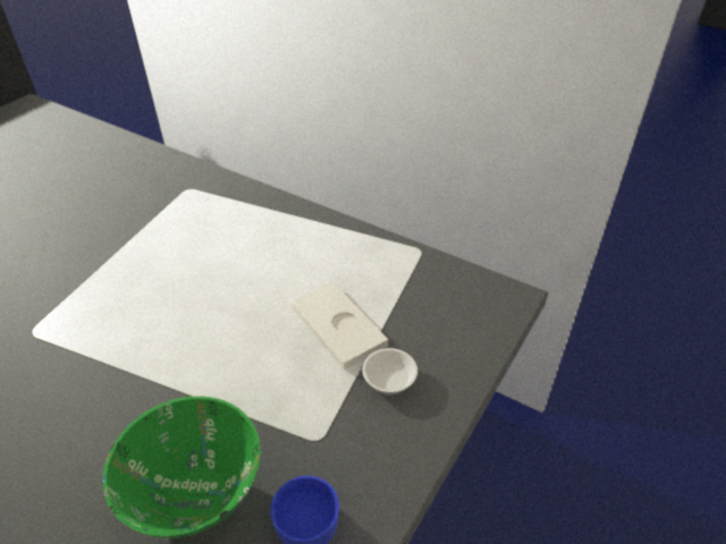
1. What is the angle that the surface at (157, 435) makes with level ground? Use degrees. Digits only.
61
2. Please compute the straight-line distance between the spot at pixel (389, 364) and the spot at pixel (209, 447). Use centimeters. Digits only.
22.4
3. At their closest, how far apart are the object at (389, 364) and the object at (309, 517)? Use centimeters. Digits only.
12.7
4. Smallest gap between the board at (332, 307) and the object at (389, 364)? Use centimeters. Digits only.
1.1
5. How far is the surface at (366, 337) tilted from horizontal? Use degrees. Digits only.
0
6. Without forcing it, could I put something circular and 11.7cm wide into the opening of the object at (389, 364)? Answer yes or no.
no
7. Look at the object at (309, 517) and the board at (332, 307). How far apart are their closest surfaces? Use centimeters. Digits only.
15.4
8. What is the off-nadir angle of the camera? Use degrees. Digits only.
47
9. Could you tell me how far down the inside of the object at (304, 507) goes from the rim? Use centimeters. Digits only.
2.3
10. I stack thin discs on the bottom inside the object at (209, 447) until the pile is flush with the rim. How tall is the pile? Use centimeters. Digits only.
6.5
